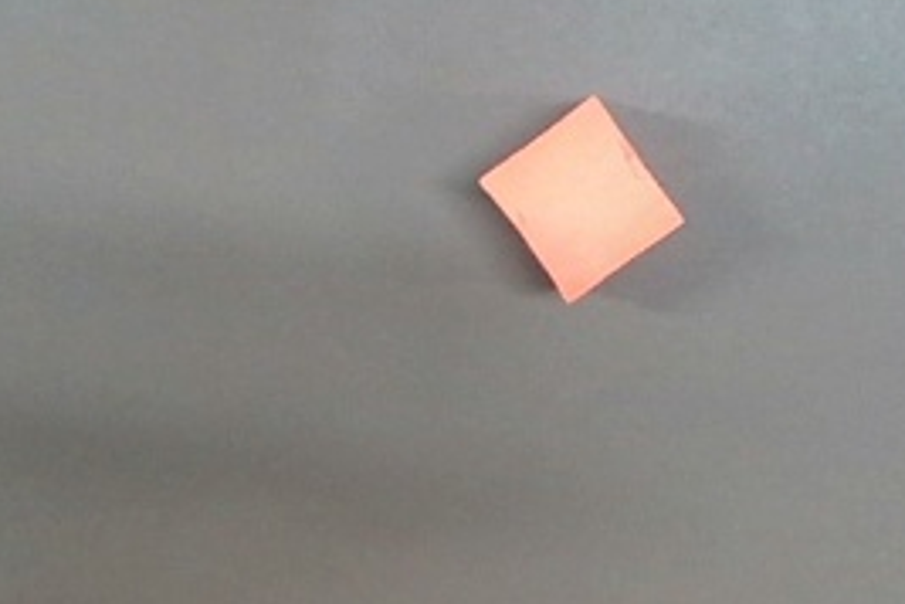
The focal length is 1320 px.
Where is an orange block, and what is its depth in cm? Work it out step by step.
Pixel: (584, 198)
Edge pixels: (533, 132), (630, 263)
Size in pixels = √((630 - 533)² + (263 - 132)²) = 163 px
True size ≈ 6.9 cm
Distance = focal length · true size / size in pixels = 1320 · 6.9 / 163 = 55.9 cm
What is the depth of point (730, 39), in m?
0.569
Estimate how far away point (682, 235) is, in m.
0.592
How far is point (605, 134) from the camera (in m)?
0.554
